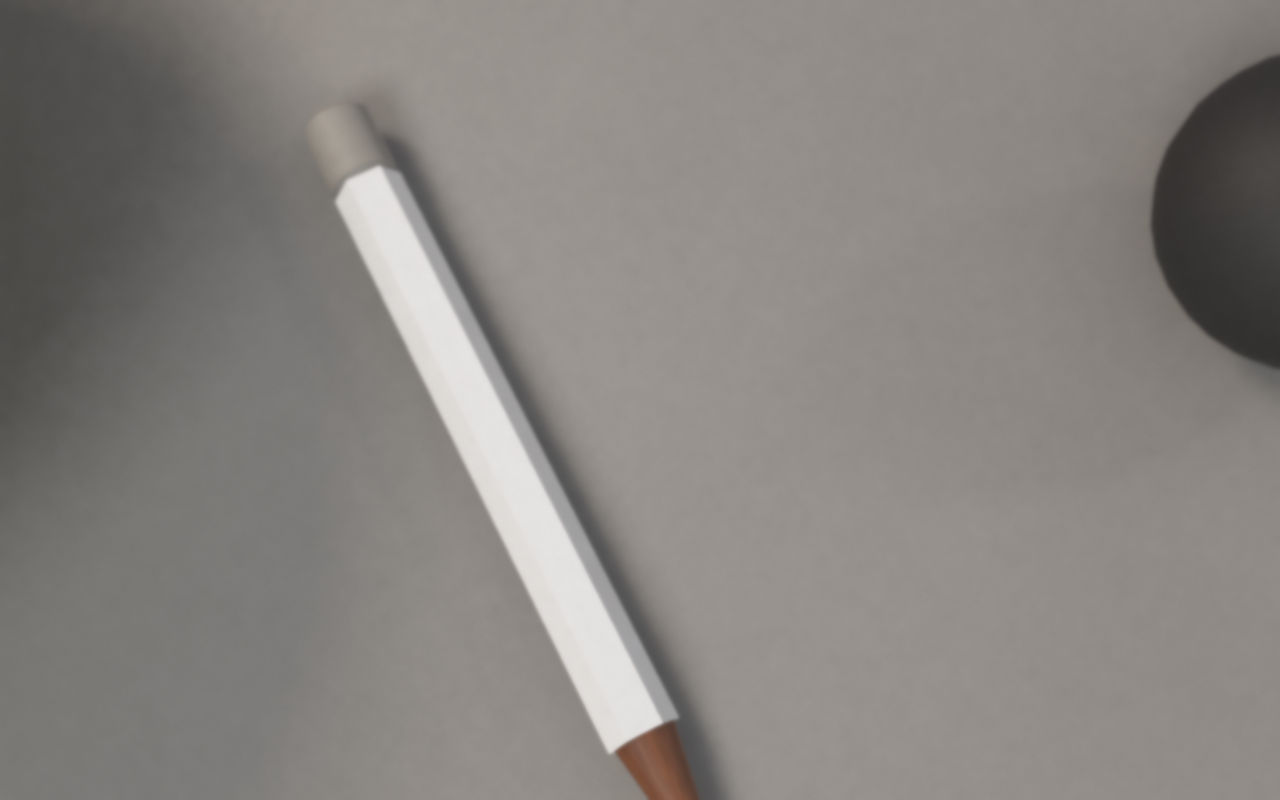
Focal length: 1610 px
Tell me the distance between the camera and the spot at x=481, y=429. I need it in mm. 214
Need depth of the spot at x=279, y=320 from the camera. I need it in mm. 229
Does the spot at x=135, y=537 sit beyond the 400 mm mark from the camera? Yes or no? No.
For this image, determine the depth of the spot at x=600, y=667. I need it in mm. 204
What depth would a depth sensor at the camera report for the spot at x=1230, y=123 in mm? 201
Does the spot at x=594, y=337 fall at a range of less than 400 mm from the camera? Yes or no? Yes.
